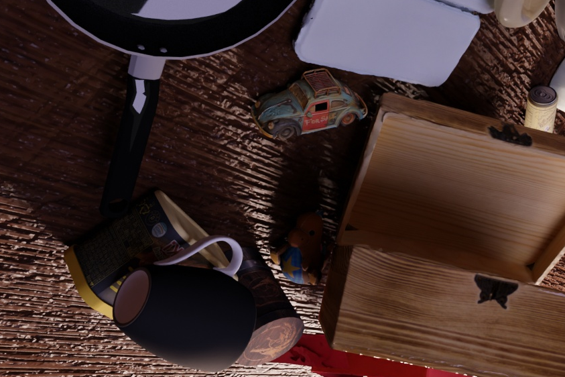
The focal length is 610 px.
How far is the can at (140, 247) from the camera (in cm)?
59.4
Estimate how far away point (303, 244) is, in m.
0.70
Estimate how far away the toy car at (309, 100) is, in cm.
56.7
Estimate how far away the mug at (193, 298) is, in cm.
53.7
